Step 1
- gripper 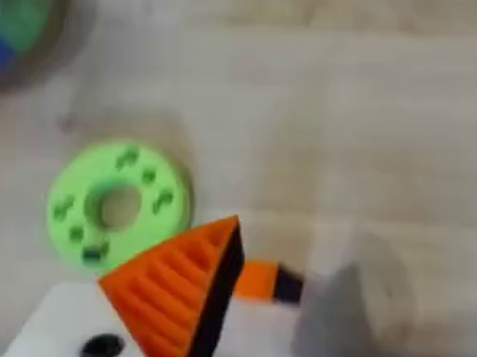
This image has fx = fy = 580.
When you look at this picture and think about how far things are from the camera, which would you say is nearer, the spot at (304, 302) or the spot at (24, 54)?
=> The spot at (304, 302).
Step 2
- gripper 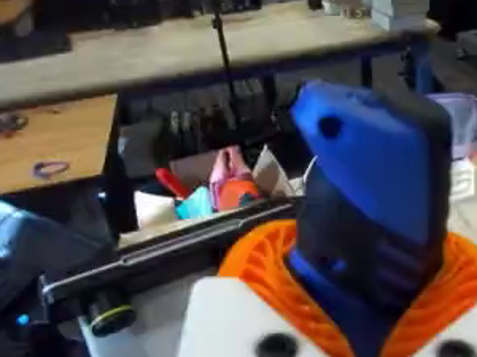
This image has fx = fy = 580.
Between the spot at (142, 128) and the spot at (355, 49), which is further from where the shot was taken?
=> The spot at (142, 128).
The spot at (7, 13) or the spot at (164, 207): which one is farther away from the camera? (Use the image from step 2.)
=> The spot at (7, 13).
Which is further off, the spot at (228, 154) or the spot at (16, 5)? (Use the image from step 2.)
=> The spot at (16, 5).
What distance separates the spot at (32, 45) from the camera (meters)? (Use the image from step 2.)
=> 2.448 m.
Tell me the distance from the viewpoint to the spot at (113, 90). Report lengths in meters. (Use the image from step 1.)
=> 0.435 m.
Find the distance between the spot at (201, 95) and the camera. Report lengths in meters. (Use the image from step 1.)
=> 0.417 m.
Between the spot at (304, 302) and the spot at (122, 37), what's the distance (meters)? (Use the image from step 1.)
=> 0.233 m.
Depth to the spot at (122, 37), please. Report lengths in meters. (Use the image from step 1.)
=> 0.446 m.
